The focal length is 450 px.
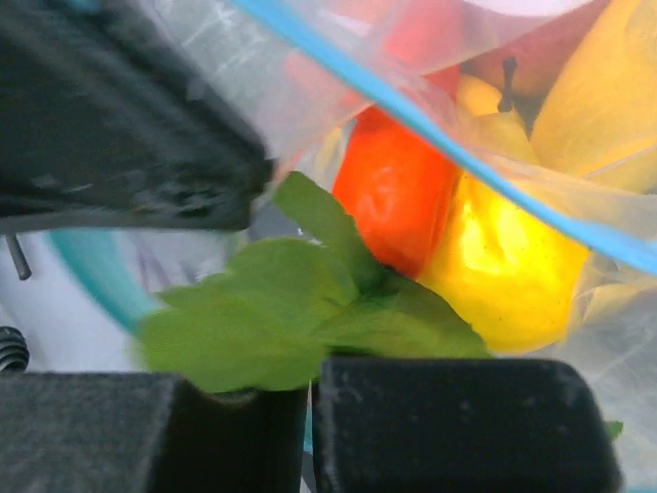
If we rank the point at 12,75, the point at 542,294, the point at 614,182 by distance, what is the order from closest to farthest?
1. the point at 12,75
2. the point at 542,294
3. the point at 614,182

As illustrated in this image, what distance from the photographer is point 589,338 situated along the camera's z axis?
22.9 centimetres

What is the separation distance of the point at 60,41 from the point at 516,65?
20.9cm

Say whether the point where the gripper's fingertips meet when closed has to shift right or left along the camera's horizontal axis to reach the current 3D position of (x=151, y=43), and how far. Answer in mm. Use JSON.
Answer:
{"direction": "left", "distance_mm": 20}

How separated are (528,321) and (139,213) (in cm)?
14.3

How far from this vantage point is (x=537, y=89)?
0.208m

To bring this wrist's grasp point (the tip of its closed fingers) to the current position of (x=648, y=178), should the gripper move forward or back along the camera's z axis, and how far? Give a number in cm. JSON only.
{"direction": "forward", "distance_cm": 5.5}

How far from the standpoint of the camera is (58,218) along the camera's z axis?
0.233 ft

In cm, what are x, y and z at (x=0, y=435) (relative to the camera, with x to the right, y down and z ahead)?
(-2.3, 1.3, 3.1)

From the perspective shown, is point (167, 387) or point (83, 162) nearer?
point (167, 387)

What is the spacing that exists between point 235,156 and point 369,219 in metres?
0.086

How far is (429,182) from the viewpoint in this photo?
151 mm

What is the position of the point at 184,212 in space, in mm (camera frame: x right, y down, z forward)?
(-24, -6, 73)

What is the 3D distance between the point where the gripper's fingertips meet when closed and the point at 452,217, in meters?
0.058

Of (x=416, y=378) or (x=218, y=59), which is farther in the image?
(x=218, y=59)

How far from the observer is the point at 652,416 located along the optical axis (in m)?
0.214

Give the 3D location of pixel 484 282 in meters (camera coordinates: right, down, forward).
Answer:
(0.056, 0.013, 0.161)

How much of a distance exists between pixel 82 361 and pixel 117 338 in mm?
82

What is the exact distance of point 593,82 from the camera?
19.9cm

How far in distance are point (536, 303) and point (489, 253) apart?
0.085 feet

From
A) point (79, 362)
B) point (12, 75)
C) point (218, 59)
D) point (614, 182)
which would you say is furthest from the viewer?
point (79, 362)

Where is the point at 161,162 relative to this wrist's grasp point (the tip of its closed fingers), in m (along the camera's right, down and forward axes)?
(-0.020, -0.030, -0.083)

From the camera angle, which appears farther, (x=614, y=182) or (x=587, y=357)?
(x=587, y=357)

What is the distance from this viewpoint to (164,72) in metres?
0.061

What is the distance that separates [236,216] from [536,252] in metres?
0.122

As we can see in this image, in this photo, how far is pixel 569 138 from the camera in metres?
0.202

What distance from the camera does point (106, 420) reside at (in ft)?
0.104
